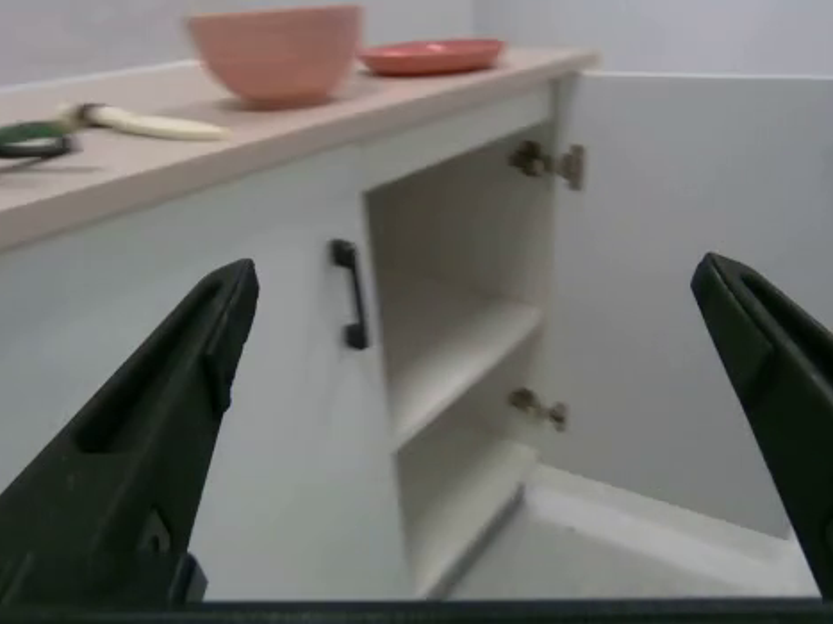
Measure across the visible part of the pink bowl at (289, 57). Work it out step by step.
Actual size ≈ 12.5 cm
Edge pixels: (206, 64), (354, 53)
Apparent size = √((354 - 206)² + (64 - 53)²) = 148 px
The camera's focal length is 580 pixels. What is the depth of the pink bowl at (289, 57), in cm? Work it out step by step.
Depth = focal length × actual size / apparent size = 580 × 12.5 / 148 = 49.0 cm
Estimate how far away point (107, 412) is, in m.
0.088
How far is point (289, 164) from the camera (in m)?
0.445
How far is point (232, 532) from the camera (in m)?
0.491
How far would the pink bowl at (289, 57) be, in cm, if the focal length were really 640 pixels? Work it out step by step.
Depth = focal length × actual size / apparent size = 640 × 12.5 / 148 = 54.1 cm
